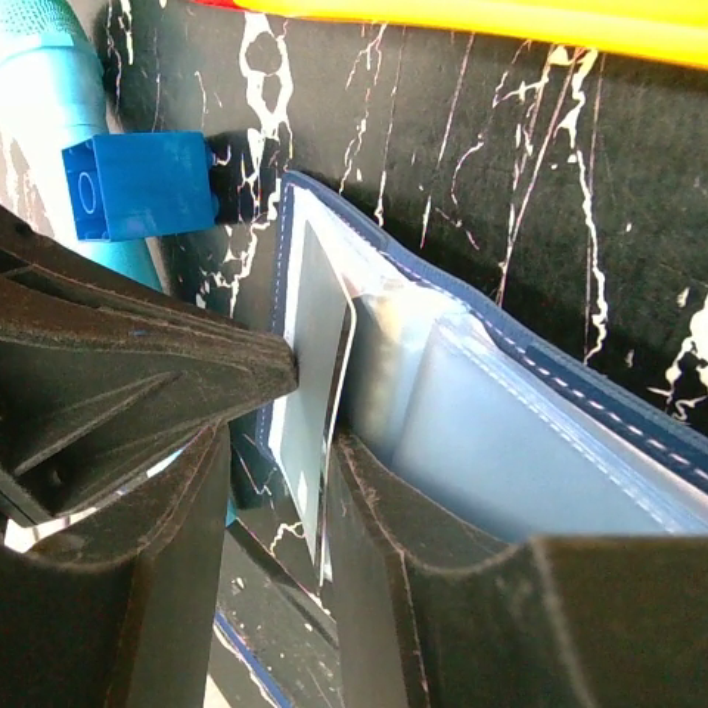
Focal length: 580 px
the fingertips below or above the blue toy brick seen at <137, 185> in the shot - Below.
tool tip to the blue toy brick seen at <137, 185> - 9.2 centimeters.
